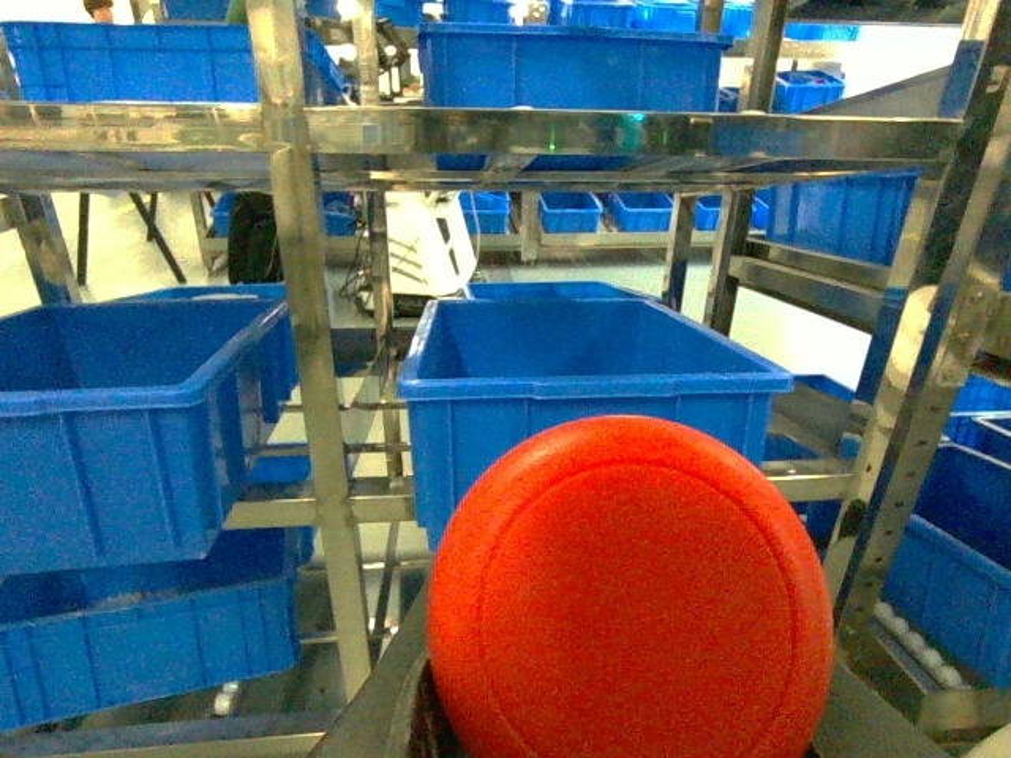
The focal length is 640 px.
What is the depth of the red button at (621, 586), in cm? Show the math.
Physical span ≈ 4.2 cm
Edges: (430, 586), (826, 586)
Span in pixels = 826 - 430 = 396 px
Distance from the camera = focal length · physical span / span in pixels = 640 · 4.2 / 396 = 6.8 cm
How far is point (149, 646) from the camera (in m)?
0.930
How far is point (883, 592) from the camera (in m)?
1.087
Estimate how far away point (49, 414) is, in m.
0.515
